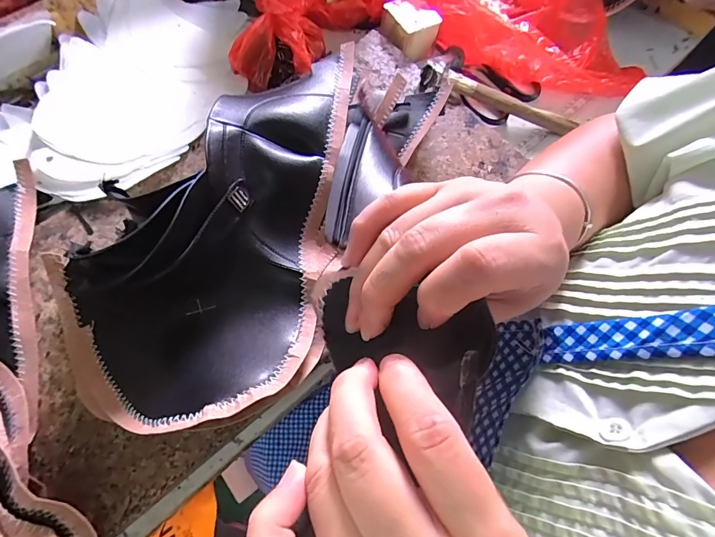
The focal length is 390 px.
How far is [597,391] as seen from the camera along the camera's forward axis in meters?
0.187

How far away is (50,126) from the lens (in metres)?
0.445

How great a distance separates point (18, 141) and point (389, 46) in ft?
1.544

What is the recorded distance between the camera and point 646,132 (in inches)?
9.57

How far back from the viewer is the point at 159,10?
54.0 centimetres

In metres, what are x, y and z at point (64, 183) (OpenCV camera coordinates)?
(-0.315, -0.092, 0.420)

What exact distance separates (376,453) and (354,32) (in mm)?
607

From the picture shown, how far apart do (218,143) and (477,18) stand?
15.71 inches

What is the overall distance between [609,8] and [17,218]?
0.756m

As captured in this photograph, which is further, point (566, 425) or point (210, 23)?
point (210, 23)

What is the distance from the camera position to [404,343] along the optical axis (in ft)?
0.532

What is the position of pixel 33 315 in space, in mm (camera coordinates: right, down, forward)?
(-308, 44, 370)

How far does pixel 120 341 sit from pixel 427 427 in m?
0.328

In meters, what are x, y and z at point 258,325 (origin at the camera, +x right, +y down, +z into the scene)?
(-0.089, 0.051, 0.349)

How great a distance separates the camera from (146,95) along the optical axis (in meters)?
0.495

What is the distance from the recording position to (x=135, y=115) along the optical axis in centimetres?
47.7

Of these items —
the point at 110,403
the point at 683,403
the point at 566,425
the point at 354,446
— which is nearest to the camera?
the point at 354,446

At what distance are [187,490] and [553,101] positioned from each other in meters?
0.624

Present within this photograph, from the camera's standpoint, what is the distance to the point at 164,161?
43.8 cm

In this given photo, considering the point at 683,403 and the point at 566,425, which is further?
the point at 566,425

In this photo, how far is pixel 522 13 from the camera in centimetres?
55.3

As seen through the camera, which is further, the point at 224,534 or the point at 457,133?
the point at 224,534

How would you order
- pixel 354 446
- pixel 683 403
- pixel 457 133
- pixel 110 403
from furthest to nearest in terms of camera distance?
pixel 457 133 > pixel 110 403 > pixel 683 403 > pixel 354 446
